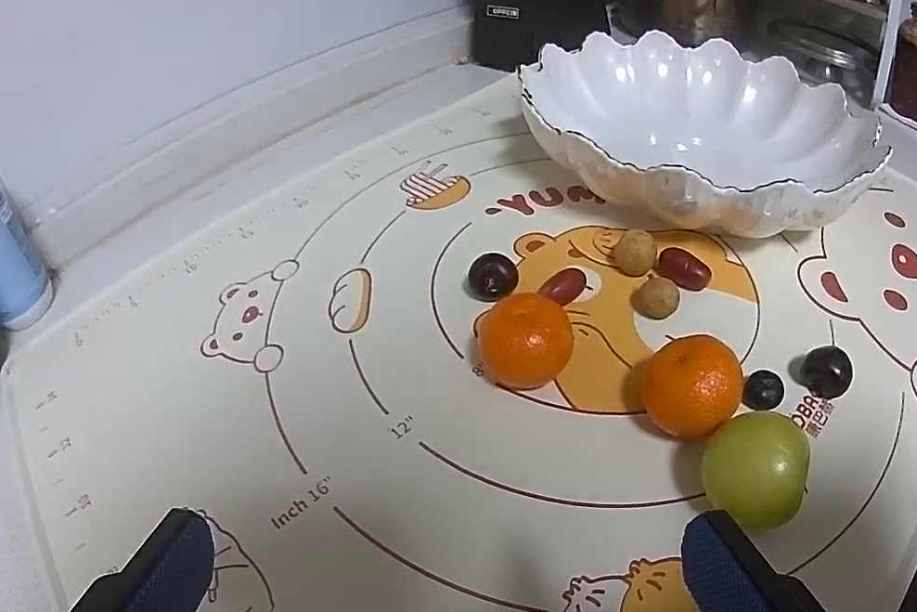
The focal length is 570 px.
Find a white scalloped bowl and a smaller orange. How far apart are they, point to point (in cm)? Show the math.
White scalloped bowl: at (703, 137), depth: about 42.7 cm
Smaller orange: at (523, 334), depth: about 25.9 cm
Difference in the image plane: about 25.3 cm
Depth difference = 42.7 - 25.9 = 16.8 cm
Total distance = sqrt(difference in the image plane^2 + depth difference^2) = sqrt(25.3^2 + 16.8^2) = 30.4 cm
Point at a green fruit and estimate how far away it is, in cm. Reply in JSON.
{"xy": [755, 460], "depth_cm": 19.1}
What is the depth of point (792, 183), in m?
0.255
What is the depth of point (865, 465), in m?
0.220
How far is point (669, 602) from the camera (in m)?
0.198
